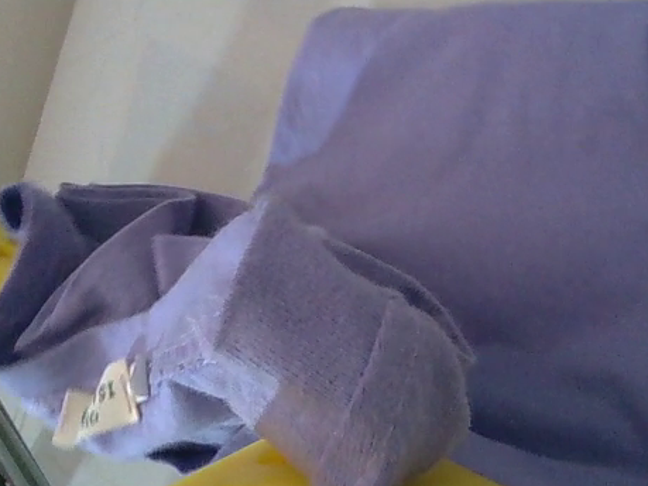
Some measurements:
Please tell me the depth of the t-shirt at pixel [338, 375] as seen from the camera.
It's roughly 2.6 in from the lens.
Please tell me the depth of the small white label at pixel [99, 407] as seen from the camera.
It's roughly 5.2 in from the lens.
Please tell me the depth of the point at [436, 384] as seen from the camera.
It's roughly 2.7 in from the lens.
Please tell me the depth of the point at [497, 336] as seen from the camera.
It's roughly 7.7 in from the lens.
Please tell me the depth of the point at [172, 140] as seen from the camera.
It's roughly 16.0 in from the lens.
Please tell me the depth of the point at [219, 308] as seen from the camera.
It's roughly 2.9 in from the lens.
